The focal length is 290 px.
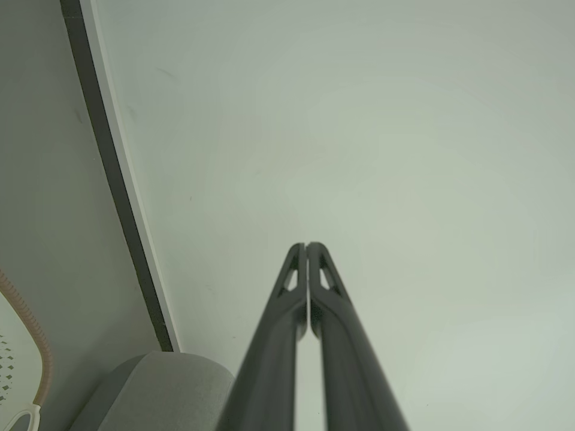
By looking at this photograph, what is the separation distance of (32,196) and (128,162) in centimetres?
20.8

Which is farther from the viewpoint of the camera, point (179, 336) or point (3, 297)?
point (179, 336)

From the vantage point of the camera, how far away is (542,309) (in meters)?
0.78

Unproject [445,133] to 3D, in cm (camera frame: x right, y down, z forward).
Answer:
(34.2, -17.7, 61.9)

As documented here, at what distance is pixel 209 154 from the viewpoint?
0.68 m

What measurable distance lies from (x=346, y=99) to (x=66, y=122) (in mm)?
570

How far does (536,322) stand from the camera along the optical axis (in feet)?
2.63

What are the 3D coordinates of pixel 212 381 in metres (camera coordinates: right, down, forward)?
(-0.168, 0.375, 0.648)

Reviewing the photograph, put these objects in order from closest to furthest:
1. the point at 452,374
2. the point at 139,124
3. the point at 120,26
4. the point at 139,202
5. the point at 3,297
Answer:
1. the point at 3,297
2. the point at 120,26
3. the point at 139,124
4. the point at 139,202
5. the point at 452,374

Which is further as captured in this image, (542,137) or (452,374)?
(452,374)

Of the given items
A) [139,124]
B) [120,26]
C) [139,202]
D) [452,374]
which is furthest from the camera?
[452,374]

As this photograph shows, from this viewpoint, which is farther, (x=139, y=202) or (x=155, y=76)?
(x=139, y=202)

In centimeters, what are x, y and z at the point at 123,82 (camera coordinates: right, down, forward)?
(-34.2, -28.0, 63.1)

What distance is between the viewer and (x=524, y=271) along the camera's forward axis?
736 mm

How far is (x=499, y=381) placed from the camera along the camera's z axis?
3.001 ft

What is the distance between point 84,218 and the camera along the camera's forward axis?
65.6 cm

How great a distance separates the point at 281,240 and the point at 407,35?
20.35 inches

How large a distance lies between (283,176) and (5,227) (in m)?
0.51

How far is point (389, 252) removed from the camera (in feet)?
2.46

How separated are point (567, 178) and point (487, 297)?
14.31 inches

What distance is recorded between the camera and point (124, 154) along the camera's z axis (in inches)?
27.11

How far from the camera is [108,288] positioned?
2.410 feet

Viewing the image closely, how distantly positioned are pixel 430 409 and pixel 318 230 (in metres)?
0.85
